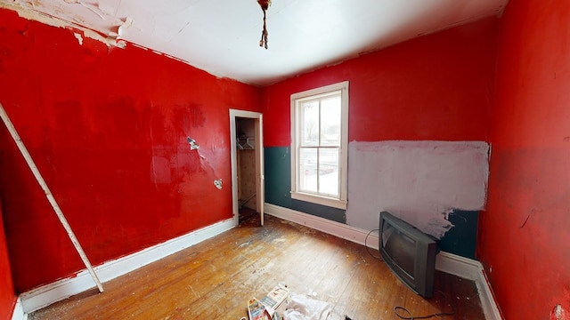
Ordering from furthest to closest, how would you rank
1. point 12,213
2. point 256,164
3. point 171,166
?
1. point 256,164
2. point 171,166
3. point 12,213

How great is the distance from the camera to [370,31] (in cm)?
189

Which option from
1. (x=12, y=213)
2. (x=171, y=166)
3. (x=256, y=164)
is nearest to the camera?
(x=12, y=213)

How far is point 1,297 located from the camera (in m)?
1.24

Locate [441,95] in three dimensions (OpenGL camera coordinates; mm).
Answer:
(1635, 675, -1899)

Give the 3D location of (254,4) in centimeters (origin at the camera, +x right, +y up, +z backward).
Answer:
(-25, 128, -149)

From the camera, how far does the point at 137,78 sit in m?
2.09

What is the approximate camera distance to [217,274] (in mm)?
1987

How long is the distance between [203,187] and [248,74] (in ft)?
6.31

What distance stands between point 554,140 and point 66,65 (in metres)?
3.56

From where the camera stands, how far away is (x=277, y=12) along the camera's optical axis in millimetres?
1576

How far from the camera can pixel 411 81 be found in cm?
206

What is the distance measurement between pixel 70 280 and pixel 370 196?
3.31 metres

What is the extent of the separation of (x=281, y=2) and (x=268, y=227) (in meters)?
2.94

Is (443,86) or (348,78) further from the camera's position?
(348,78)

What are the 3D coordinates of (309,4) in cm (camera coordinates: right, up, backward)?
(20, 129, -151)

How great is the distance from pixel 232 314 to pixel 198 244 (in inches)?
53.5

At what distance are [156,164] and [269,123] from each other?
1.95m

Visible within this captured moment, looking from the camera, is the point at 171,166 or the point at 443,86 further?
the point at 171,166

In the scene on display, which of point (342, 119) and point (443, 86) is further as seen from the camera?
point (342, 119)

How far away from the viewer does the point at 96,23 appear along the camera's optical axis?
1.71m

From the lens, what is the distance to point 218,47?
84.5 inches

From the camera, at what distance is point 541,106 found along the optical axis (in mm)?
1023
